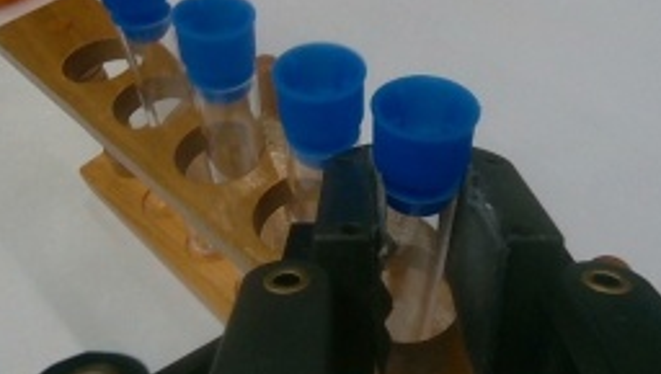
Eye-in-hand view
Looking at this photo, what's the depth of pixel (x=538, y=228)? Report lengths in centimetres. Tell me briefly. I'd say 7.5 centimetres.
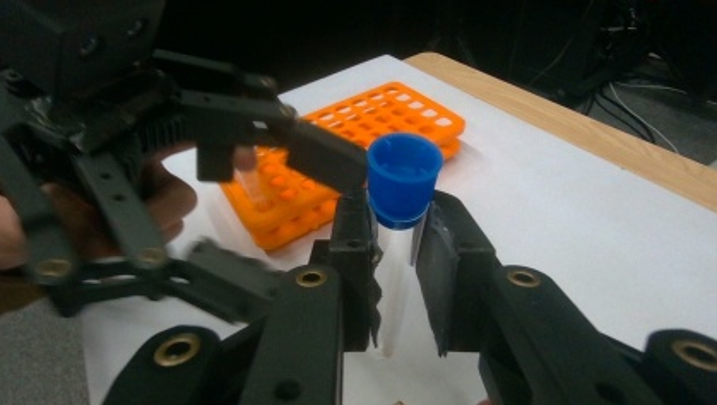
Looking at this photo, what's the depth of pixel (x=565, y=264)? Report lengths in centimetres. Tell me briefly. I'd say 30.5 centimetres.
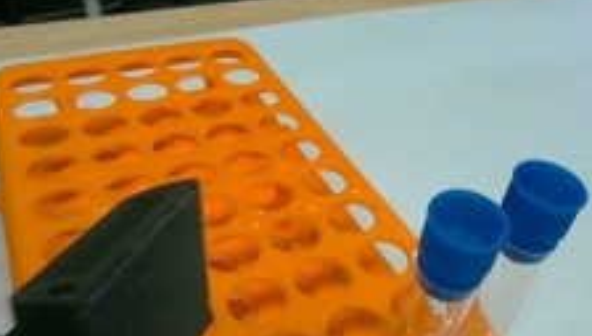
Looking at this photo, what's the depth of pixel (x=437, y=308)? Report lengths in centimetres. Tell me briefly. I'd say 11.8 centimetres.
